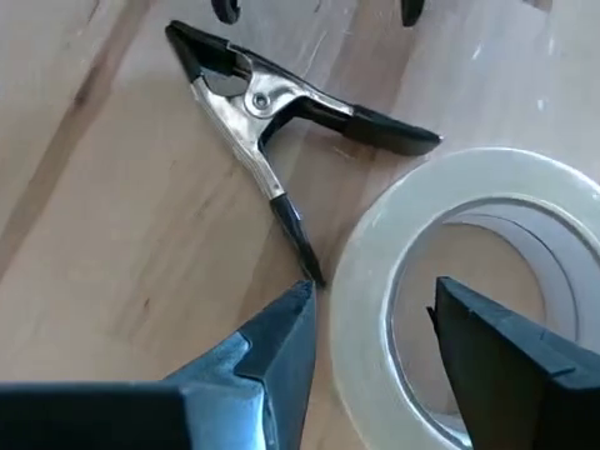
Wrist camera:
A string stretched from the point at 133,179 to the black-handled spring clamp near 270,119 would measure 58 mm.
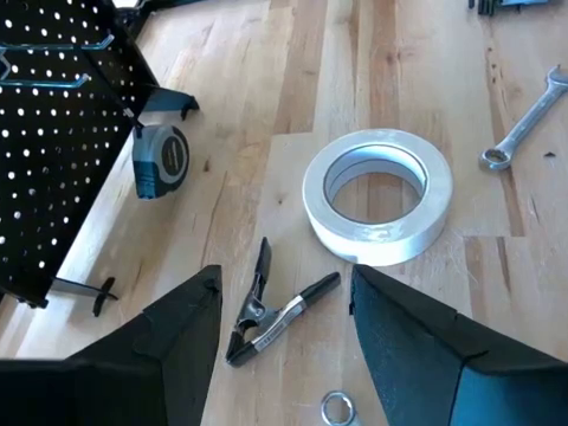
A string stretched from the black spring clamp near 271,314 to the point at 443,284 would measure 130 mm.
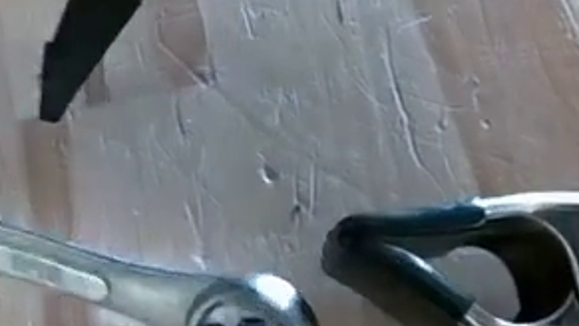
A string stretched from the point at 438,209 to the point at 359,207 would measure 24 mm.
